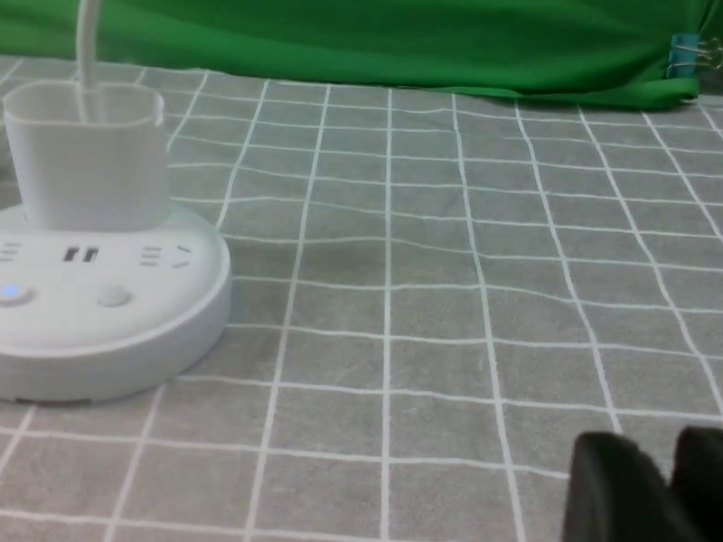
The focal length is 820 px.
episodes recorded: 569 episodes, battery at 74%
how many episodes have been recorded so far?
569 episodes
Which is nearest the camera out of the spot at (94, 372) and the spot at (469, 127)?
spot at (94, 372)
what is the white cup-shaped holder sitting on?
It's on top of the round white base.
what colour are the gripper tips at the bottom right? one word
Black
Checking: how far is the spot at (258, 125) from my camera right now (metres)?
0.58
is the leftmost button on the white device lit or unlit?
Lit, glowing blue
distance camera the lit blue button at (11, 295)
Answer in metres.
0.34
